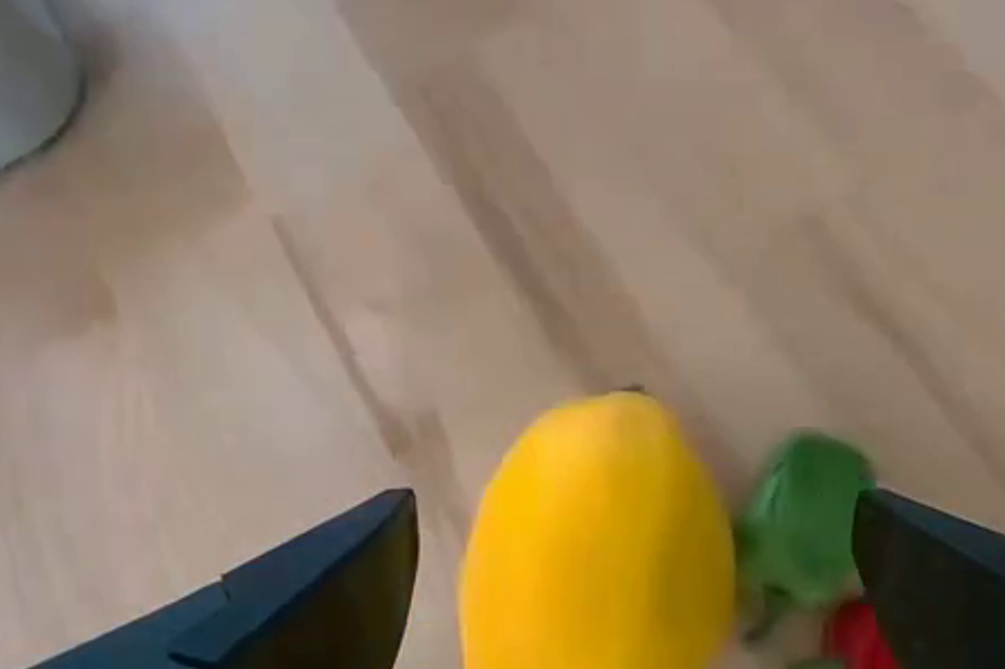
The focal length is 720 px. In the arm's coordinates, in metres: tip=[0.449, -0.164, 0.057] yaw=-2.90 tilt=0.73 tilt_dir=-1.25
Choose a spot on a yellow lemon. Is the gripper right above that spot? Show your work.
Yellow lemon: pixel (596, 578)
Where the gripper would land: (645, 545)
Error right in the picture ~ -0.008 m
Error up in the picture ~ -0.005 m
Picture right, in the arm's axes = (cos(yaw), sin(yaw)) = (cos(-2.90), sin(-2.90)) = (-0.971, -0.239)
Picture up, in the arm's axes = (-sin(yaw), cos(yaw)) = (0.239, -0.971)
Move = error right * picture right + error up * picture up = -0.008 * (-0.971, -0.239) + (-0.005) * (0.239, -0.971) = (0.007, 0.007) m
Goal = tip + move = (0.449, -0.164) + (0.007, 0.007) = (0.456, -0.157) m
Length of the move = sqrt(0.007**2 + 0.007**2) = 0.010 m
Lined up (within 0.02 m)? 0.010 < 0.02, so yes
